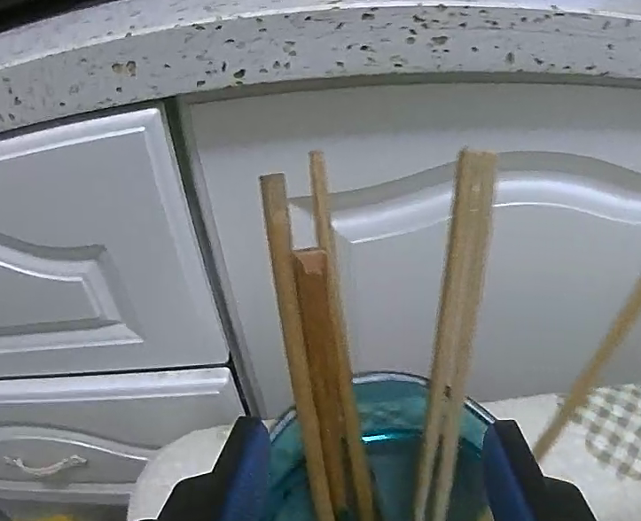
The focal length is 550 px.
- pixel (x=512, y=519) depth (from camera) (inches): 3.5
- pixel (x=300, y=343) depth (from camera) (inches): 7.7
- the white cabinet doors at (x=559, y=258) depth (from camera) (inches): 15.6
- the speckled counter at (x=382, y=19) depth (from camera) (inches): 10.3
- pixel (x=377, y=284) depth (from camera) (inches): 16.0
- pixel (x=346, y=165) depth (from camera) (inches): 13.4
